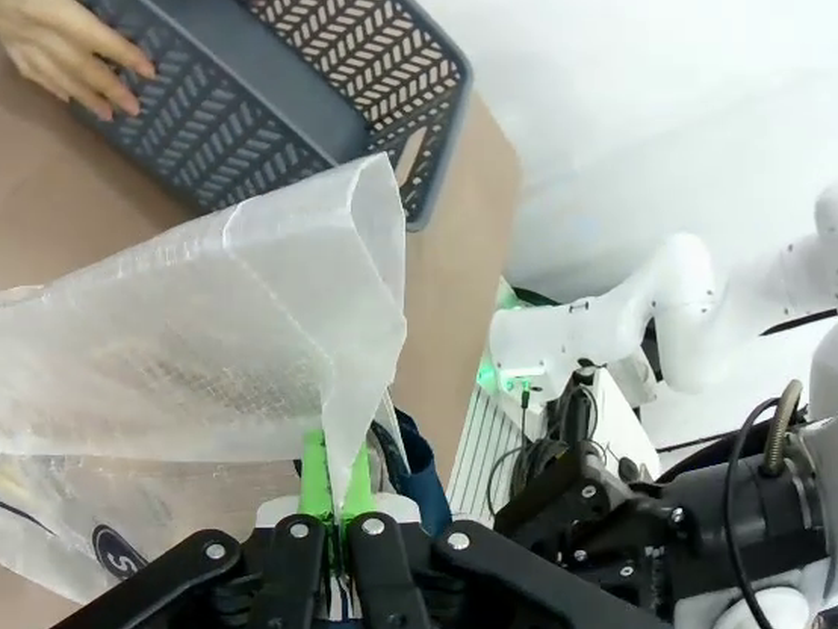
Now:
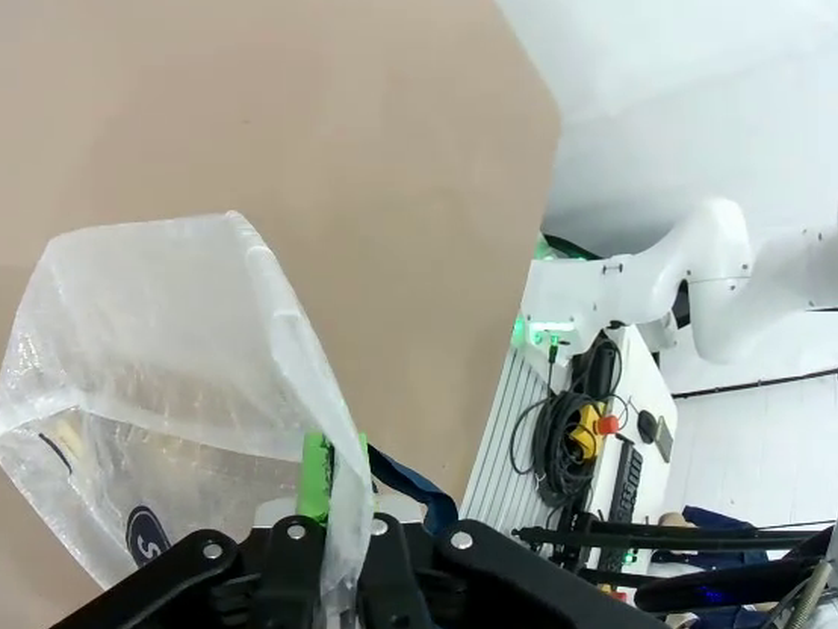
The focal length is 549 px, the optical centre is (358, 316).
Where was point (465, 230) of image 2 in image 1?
[426, 267]
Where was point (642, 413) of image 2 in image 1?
[622, 460]
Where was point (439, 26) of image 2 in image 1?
hidden
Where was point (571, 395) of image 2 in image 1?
[546, 442]
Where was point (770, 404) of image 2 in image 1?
hidden
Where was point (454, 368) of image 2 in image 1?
[420, 399]
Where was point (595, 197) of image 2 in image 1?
[566, 255]
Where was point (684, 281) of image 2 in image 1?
[651, 317]
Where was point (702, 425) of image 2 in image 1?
hidden
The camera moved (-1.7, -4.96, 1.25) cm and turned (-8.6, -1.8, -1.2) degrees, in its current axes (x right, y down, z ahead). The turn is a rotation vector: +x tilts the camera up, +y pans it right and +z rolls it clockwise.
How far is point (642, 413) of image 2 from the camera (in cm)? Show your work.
Match in image 1: (622, 460)
Lens distortion: too large to triangulate
Depth ≈ 106.8 cm
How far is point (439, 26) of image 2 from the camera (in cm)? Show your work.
Match in image 1: hidden, so can't triangulate
Depth ≈ 57.7 cm
